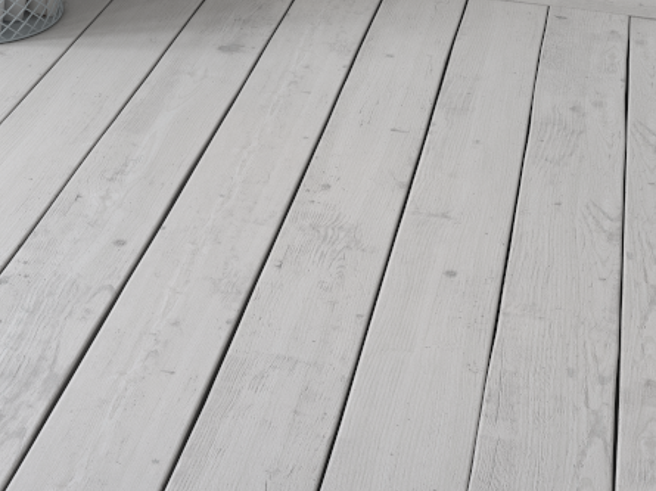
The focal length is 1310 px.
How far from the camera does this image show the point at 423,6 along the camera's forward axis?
269 cm

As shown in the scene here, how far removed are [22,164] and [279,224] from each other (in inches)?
17.3

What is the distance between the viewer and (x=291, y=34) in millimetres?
2562

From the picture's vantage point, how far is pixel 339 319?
72.6 inches

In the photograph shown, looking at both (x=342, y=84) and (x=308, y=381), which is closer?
(x=308, y=381)

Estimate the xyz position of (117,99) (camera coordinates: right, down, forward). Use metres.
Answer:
(-0.37, -0.26, 2.33)

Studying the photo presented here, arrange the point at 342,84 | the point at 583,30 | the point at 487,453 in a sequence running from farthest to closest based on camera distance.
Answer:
1. the point at 583,30
2. the point at 342,84
3. the point at 487,453

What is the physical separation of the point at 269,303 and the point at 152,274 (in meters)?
0.18

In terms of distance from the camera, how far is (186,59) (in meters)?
2.46

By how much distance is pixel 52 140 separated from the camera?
221 centimetres

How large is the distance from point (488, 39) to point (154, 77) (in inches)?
26.1

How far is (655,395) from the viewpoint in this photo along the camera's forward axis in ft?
5.60

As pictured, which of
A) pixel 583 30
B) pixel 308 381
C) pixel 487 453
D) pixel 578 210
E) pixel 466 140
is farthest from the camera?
pixel 583 30

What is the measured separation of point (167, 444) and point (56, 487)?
14 cm

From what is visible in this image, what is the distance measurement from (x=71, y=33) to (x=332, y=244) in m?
0.85

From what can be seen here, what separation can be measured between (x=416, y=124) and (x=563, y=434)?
0.79 metres

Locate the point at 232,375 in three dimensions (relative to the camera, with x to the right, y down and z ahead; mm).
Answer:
(-122, 166, 1744)

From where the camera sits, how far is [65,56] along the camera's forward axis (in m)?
2.46

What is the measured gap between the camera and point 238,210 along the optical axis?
6.74ft

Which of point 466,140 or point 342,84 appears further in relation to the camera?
point 342,84

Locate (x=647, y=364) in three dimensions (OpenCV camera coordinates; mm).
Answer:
(433, 163, 1759)

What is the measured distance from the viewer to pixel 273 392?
67.6 inches

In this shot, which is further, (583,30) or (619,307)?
(583,30)
